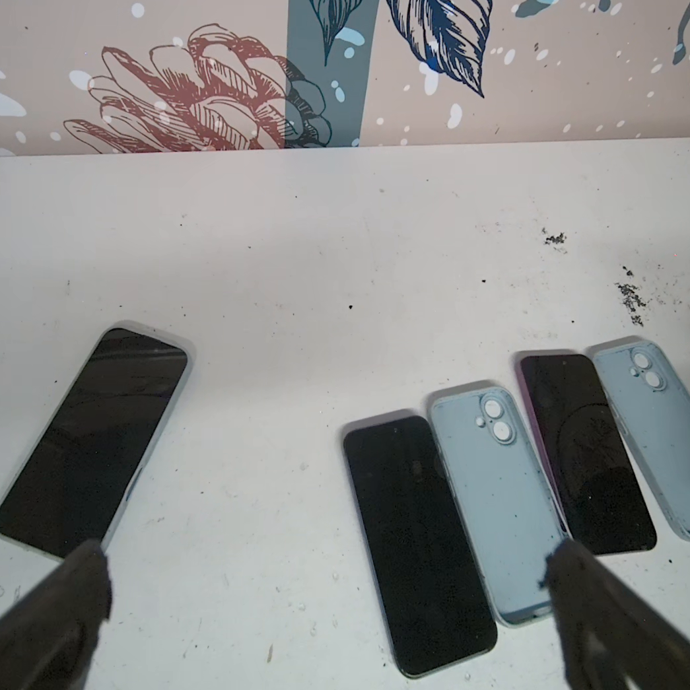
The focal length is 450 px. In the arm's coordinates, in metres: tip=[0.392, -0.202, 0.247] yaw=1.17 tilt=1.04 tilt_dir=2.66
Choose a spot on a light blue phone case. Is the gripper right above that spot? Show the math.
Light blue phone case: at (497, 477)
Going straight down, the gripper lands at: (271, 598)
Error right in the picture ≈ 0.169 m
Error up in the picture ≈ 0.073 m
Picture right, in the arm's axes = (cos(yaw), sin(yaw)) = (cos(1.17), sin(1.17)) = (0.390, 0.921)
Picture up, in the arm's axes = (-sin(yaw), cos(yaw)) = (-0.921, 0.390)
Move = error right × picture right + error up × picture up = 0.169 × (0.390, 0.921) + 0.073 × (-0.921, 0.390) = (-0.001, 0.184) m
New position = tip + move = (0.392, -0.202) + (-0.001, 0.184) = (0.391, -0.018) m
Length of the move = √((-0.001)² + 0.184²) = 0.184 m
Lined up (within 0.02 m)? 0.184 ≥ 0.02, so no
